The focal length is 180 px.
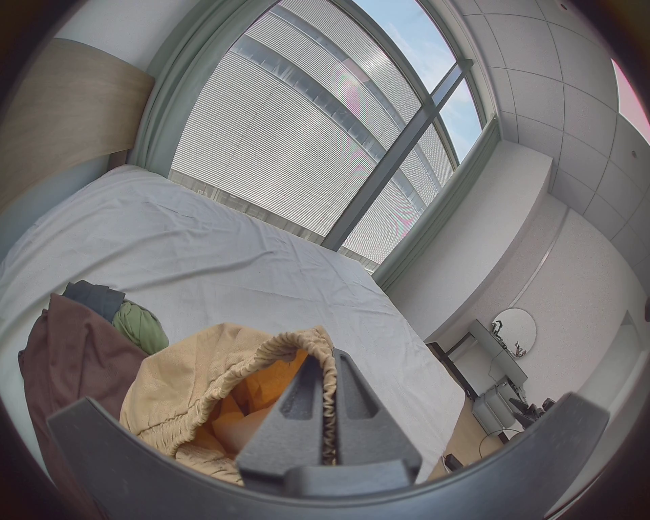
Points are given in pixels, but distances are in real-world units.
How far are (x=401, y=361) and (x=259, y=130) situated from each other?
149.8cm

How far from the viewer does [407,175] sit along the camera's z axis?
1.46m

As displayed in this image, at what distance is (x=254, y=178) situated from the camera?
3.490 ft

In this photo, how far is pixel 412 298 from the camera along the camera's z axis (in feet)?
6.40

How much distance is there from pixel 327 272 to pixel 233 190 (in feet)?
2.71

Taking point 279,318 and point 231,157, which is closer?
point 279,318

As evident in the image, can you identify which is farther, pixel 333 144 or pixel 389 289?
pixel 389 289

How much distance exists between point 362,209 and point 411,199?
0.64 m

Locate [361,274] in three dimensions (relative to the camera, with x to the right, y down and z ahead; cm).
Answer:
(31.1, 12.3, 149.1)

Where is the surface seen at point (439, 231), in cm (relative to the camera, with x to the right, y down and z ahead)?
(139.2, -34.9, 189.9)

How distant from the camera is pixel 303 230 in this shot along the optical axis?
1.48 meters

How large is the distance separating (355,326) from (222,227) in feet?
2.49

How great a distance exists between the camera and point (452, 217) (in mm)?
1833

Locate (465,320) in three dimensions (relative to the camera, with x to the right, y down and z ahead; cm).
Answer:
(195.2, 84.5, 195.8)

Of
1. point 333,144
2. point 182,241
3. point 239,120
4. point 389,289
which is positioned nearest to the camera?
point 182,241

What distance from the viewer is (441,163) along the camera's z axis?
1.55 meters

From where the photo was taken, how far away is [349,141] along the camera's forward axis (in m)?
1.18

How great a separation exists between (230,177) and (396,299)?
213.1 centimetres

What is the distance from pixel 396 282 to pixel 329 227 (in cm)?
115.3

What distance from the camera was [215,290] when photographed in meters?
0.45

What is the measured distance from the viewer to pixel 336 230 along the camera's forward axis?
1.56 meters

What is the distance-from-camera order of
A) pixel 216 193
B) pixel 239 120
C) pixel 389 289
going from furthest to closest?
pixel 389 289 > pixel 216 193 > pixel 239 120

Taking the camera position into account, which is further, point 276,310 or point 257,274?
point 257,274
